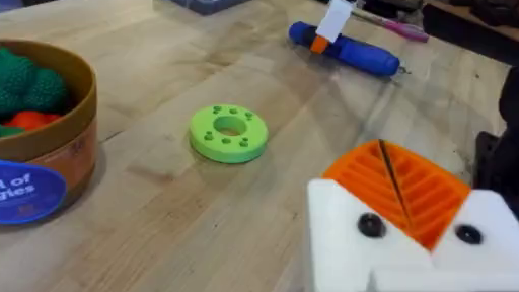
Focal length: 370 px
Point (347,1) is 4.5 inches above the tabletop.
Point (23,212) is 0.9 inches above the tabletop.
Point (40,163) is 2.7 inches above the tabletop.
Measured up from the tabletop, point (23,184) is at 2.1 inches.
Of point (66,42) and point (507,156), point (66,42) is lower.
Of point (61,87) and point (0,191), point (61,87) is higher.
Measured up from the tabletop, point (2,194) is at 1.9 inches.
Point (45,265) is 0.0 inches above the tabletop.
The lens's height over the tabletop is 10.9 inches.
